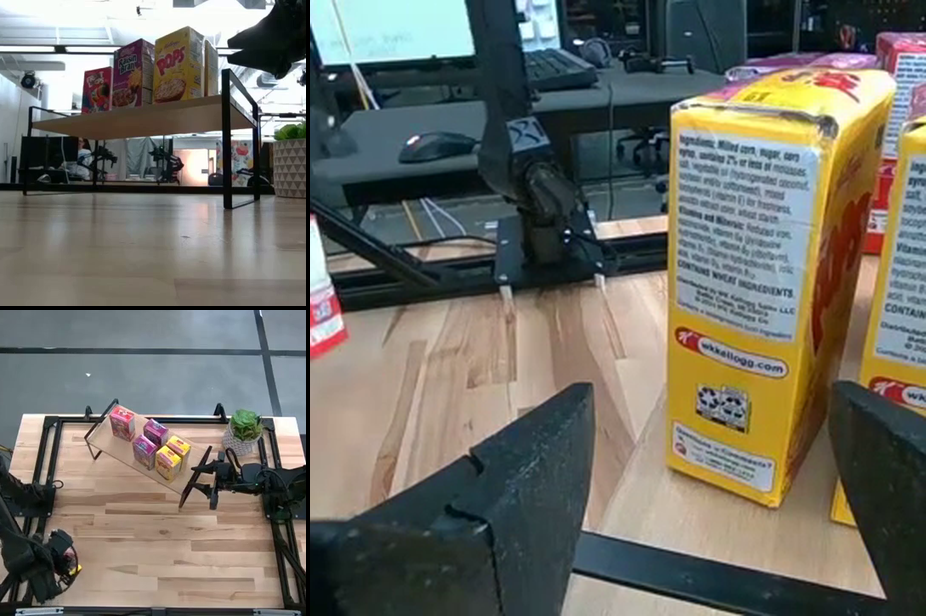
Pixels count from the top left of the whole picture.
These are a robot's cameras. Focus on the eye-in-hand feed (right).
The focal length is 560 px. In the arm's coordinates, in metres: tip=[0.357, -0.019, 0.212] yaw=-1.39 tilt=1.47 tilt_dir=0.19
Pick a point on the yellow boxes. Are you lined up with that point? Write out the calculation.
Yellow boxes: pixel (767, 272)
Where the gripper would land if lowered straight down: (719, 558)
Gap right in the image: about 0.016 m
Gap up in the image: about 0.041 m
Image right, in the arm's axes = (cos(yaw), sin(yaw)) = (cos(-1.39), sin(-1.39)) = (0.180, -0.984)
Image up, in the arm's axes = (-sin(yaw), cos(yaw)) = (0.984, 0.180)
Move = gap right * image right + gap up * image up = 0.016 * (0.180, -0.984) + 0.041 * (0.984, 0.180) = (0.043, -0.008) m
Target = tip + move = (0.357, -0.019) + (0.043, -0.008) = (0.400, -0.027) m
Length of the move = sqrt(0.043^2 + (-0.008)^2) = 0.044 m
Lined up (within 0.02 m)? 0.044 >= 0.02, so no
